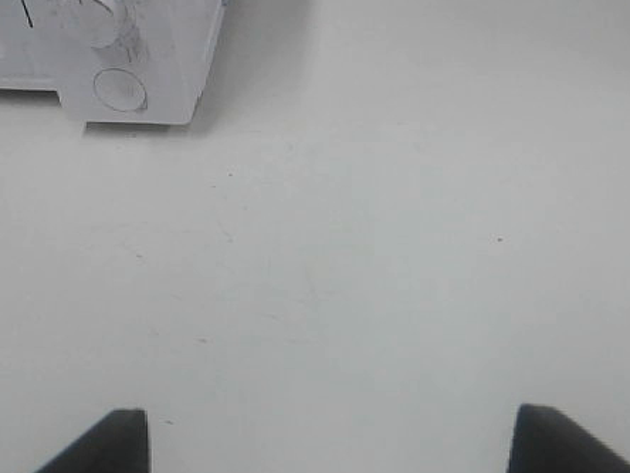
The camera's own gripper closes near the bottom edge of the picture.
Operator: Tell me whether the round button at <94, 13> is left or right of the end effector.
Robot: Left
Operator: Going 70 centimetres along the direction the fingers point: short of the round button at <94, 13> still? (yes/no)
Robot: No
